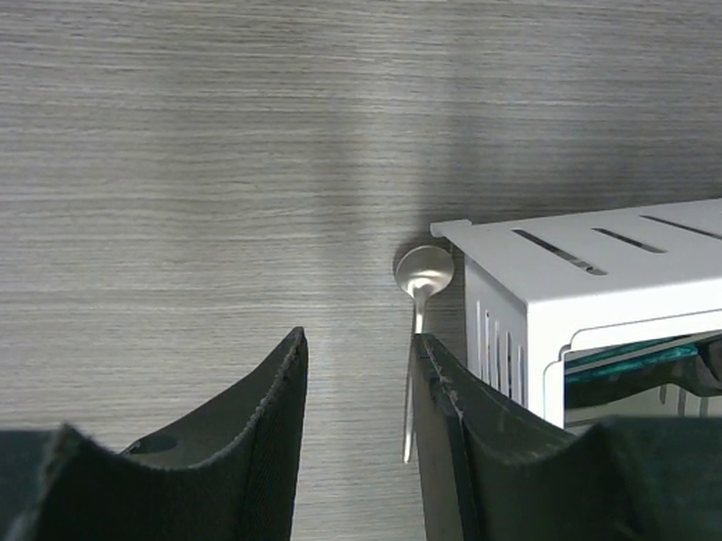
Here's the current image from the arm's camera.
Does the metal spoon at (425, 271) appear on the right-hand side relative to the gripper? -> yes
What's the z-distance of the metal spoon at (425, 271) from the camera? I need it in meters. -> 0.272
